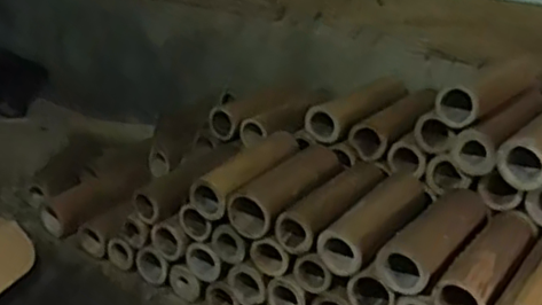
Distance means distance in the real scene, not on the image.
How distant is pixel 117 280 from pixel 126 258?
0.03 metres

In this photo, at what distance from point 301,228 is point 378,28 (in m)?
0.43

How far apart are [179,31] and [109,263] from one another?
0.47 meters

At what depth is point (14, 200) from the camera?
1.20m

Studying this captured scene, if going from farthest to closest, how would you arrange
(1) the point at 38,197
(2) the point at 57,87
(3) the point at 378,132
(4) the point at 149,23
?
1. (2) the point at 57,87
2. (4) the point at 149,23
3. (1) the point at 38,197
4. (3) the point at 378,132

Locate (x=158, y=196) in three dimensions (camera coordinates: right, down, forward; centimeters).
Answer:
(-14.6, 5.7, 94.2)

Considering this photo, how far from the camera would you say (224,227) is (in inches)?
35.06

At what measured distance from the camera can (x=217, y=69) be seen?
1265 mm

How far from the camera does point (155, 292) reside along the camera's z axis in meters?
0.98

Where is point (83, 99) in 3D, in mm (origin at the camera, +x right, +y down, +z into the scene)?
(-389, -111, 1492)

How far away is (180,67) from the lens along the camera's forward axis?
1305 mm

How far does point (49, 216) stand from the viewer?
1094 mm

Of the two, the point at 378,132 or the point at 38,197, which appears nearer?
the point at 378,132

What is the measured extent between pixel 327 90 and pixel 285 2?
0.17 m

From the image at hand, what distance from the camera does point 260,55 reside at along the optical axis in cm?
123.2

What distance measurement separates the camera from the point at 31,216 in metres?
1.12

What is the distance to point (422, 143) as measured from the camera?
2.992ft

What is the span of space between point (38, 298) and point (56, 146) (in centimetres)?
39.8

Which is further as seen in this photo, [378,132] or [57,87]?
[57,87]

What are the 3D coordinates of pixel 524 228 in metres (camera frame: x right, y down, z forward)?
(0.285, 0.086, 0.858)

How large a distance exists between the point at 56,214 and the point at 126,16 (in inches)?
17.99

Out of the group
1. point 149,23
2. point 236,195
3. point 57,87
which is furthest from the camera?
point 57,87
